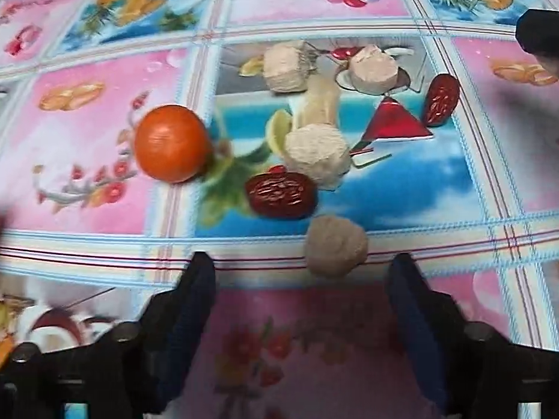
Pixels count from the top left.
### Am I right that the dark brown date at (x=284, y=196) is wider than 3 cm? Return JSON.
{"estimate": false}

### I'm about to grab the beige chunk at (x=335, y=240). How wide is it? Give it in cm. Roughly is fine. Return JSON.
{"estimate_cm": 2}

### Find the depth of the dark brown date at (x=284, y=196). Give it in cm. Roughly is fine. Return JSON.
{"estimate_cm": 14}

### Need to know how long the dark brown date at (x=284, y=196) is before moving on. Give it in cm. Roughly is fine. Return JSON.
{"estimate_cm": 3}

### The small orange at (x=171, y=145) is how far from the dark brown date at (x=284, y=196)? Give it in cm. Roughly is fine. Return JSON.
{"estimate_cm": 5}

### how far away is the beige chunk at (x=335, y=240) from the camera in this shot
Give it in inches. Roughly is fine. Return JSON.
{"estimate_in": 5}

